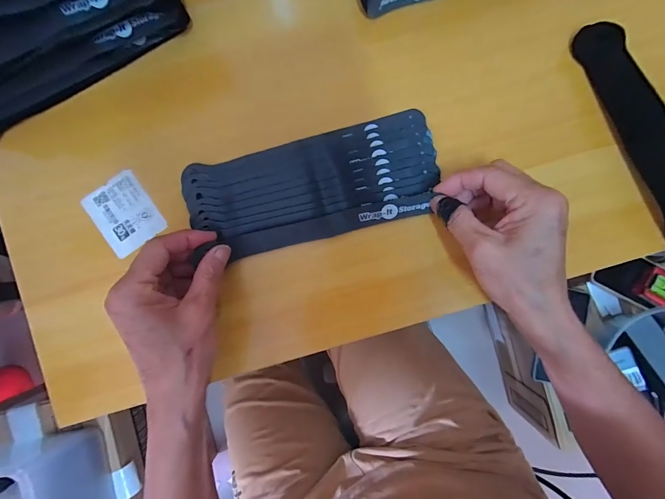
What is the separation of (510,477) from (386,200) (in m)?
0.306

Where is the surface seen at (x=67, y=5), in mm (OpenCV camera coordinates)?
(-173, -160, 222)

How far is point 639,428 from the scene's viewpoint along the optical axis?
8.90 inches

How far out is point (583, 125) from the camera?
27.4 cm

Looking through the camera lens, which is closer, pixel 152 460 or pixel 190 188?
pixel 152 460

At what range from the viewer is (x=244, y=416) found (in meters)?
0.438

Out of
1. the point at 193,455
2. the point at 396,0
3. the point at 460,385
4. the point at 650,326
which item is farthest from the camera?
the point at 650,326

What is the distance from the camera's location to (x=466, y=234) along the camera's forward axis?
0.228 metres

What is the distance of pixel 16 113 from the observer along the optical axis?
27.7 centimetres

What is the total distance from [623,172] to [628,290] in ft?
1.413

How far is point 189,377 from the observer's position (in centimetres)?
21.4

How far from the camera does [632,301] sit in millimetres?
575

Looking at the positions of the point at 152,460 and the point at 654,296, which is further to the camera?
the point at 654,296

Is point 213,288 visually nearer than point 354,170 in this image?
Yes

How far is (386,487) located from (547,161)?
0.342 metres

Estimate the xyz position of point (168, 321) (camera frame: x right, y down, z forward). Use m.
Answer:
(-0.104, 0.046, 0.216)

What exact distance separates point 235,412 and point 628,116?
50.9 cm

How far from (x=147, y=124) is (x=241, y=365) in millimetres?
247

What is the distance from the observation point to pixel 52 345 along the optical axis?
0.290 meters

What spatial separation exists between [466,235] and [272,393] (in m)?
0.350

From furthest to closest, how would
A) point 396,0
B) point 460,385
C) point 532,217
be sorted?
point 460,385 > point 396,0 > point 532,217

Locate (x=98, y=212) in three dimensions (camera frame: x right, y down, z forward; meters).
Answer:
(-0.193, -0.031, 0.280)

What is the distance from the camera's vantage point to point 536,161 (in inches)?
10.81
